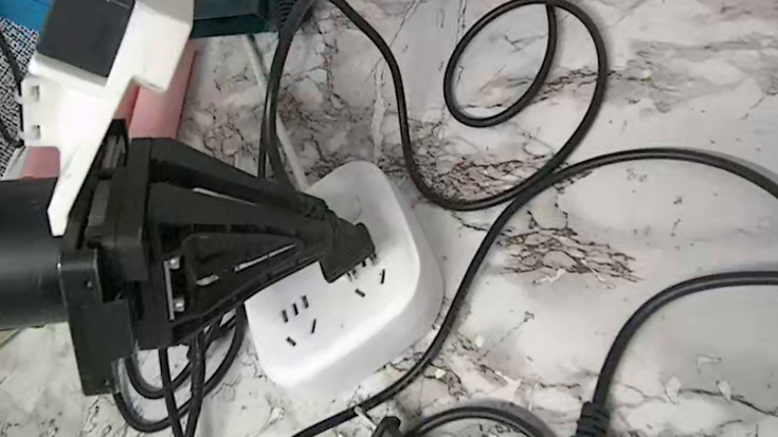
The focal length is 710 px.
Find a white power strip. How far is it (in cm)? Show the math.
Pixel: (339, 327)
Edges: (252, 342), (418, 225)
Apparent size = sqrt((418 - 252)^2 + (342 - 225)^2) = 203 px
Physical size ≈ 10.4 cm
Distance from the camera = focal length * physical size / apparent size = 710 * 10.4 / 203 = 36.4 cm
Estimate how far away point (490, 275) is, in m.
0.35
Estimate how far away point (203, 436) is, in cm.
39.3
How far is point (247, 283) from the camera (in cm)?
29.7
